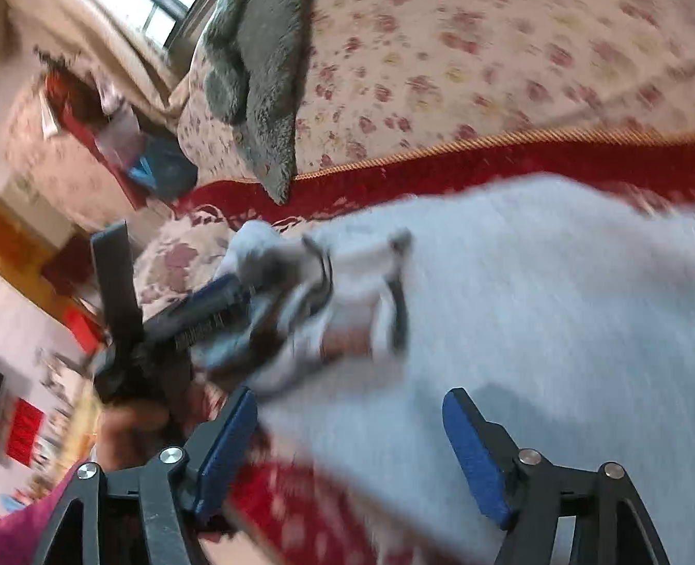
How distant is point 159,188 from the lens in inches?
41.40

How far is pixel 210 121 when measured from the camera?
2.403 ft

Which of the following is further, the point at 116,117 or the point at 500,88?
the point at 116,117

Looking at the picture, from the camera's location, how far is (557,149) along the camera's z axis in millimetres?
284

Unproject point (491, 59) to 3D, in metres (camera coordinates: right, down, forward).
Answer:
(0.174, -0.278, 0.290)

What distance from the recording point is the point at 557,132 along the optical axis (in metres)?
0.281

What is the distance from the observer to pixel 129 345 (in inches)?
6.61

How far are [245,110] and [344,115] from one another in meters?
0.274

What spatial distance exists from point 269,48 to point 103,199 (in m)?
1.381

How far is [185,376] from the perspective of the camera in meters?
0.200

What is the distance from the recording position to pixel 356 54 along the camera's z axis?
405 millimetres

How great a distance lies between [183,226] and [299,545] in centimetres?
75.9

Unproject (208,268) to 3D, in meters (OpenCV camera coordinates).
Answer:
(-0.308, -0.036, 0.659)

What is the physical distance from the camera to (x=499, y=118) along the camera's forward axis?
32.1 cm

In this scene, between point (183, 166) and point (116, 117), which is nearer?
point (116, 117)

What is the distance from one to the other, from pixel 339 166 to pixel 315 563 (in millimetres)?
541

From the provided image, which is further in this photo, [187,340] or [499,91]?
[499,91]

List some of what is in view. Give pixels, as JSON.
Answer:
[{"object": "broad white cloth", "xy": [585, 312]}]
